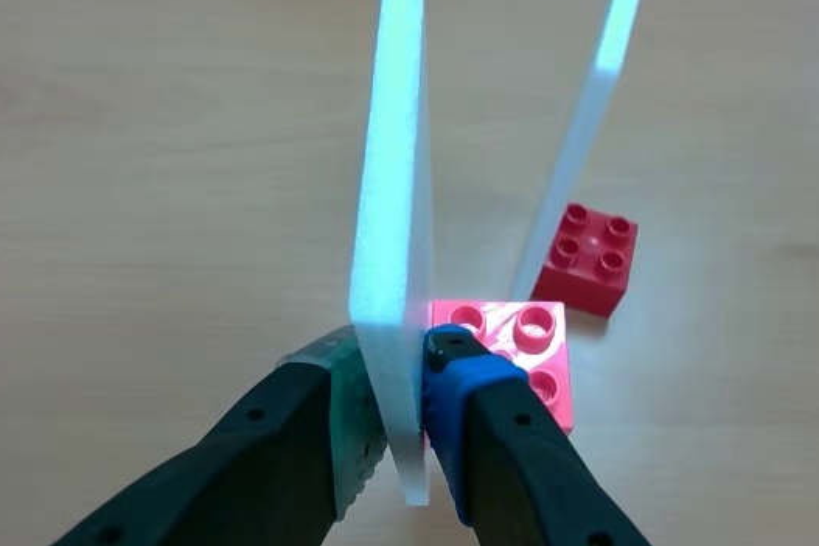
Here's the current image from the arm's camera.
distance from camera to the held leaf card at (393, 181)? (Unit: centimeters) 7.7
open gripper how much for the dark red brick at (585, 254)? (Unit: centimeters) 2.9
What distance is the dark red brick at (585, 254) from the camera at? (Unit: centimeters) 21.9
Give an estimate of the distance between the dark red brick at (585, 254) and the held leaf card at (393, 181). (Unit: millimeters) 152
